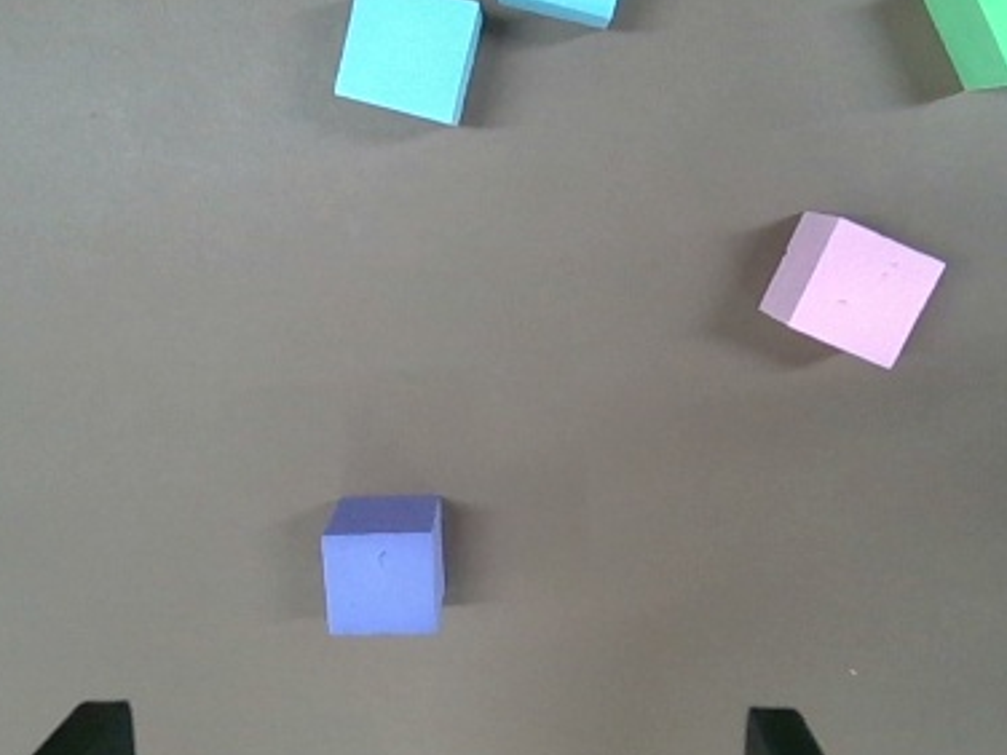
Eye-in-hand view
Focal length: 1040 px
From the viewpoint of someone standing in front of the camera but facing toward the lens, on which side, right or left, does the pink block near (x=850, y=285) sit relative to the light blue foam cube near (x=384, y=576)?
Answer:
left
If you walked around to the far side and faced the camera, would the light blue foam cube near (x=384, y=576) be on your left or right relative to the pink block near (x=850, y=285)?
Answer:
right
